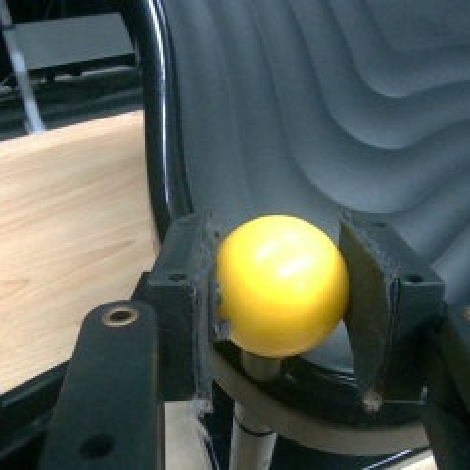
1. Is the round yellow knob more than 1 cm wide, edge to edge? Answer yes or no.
Yes.
